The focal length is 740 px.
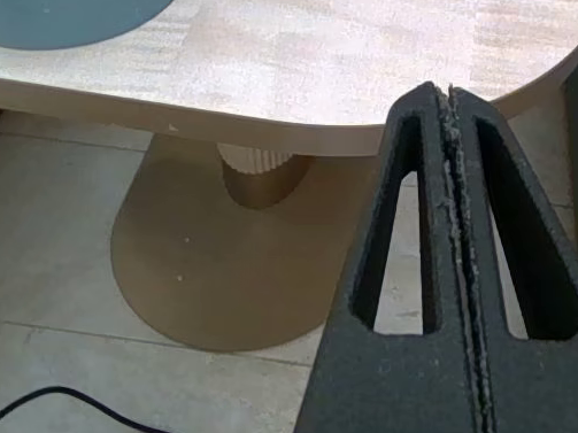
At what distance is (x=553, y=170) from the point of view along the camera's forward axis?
1151mm

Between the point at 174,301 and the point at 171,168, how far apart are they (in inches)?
9.38

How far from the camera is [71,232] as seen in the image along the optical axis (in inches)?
45.62

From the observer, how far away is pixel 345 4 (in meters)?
0.334

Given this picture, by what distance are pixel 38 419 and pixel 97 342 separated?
0.115 metres

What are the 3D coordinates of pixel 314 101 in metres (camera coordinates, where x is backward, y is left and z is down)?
(-0.304, -0.011, -0.048)

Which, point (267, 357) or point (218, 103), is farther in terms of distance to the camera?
point (267, 357)

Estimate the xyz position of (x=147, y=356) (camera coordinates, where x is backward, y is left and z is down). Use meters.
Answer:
(-1.037, 0.184, 0.183)

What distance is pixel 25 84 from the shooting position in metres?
0.318

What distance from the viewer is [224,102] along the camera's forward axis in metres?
0.308

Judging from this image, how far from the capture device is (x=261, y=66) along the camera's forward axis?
0.316 m

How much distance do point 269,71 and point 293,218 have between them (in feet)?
2.724

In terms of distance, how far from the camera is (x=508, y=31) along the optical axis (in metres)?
0.319

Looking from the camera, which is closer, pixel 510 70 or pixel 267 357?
pixel 510 70

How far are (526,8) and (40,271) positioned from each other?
93.6cm

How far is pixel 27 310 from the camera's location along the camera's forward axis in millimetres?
1088

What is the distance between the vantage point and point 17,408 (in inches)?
39.91

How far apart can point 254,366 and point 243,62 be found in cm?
74.7

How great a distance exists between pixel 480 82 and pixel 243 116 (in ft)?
0.332

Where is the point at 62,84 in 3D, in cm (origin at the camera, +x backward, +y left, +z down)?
(-31.7, 9.3, -5.6)
